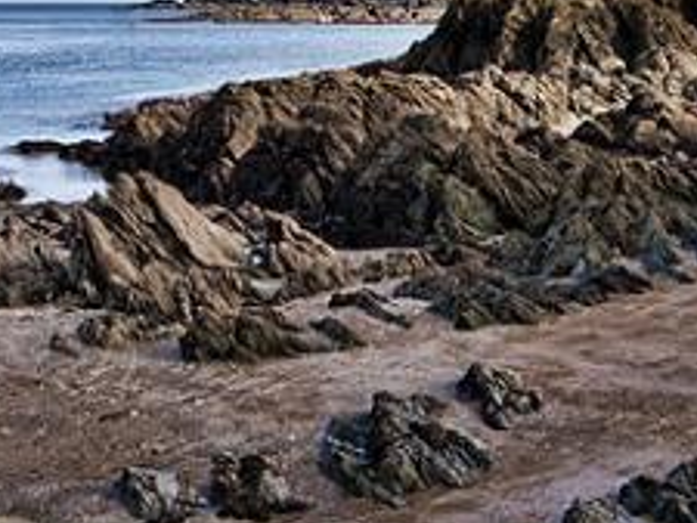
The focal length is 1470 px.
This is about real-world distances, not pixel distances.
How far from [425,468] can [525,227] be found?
18.7 feet

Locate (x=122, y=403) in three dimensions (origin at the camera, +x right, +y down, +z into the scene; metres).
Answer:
(-1.19, 0.75, 7.69)

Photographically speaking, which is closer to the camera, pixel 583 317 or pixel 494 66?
pixel 583 317

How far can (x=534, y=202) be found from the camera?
40.9ft

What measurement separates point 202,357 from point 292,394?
3.04 feet

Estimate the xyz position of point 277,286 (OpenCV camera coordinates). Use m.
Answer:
(-0.49, 0.17, 10.10)

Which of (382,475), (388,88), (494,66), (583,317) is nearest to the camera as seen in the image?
(382,475)

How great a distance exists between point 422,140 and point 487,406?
6542 mm

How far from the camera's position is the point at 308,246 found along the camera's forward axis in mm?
10880

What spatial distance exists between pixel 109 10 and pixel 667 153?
10321 mm

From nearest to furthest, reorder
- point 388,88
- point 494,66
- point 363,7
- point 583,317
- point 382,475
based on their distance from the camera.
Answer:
point 382,475
point 583,317
point 363,7
point 388,88
point 494,66

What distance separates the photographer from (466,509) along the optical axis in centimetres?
649

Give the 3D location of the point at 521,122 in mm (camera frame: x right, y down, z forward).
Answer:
(2169, -1748, 18579)

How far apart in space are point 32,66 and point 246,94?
5971 millimetres

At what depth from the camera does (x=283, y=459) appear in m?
6.96

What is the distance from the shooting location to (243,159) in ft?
46.3

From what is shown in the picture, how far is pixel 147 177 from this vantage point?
10996mm

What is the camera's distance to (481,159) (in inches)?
513

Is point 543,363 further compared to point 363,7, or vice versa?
point 363,7

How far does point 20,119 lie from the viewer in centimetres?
977

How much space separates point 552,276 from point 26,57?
3.72m

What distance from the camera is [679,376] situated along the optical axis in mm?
7435
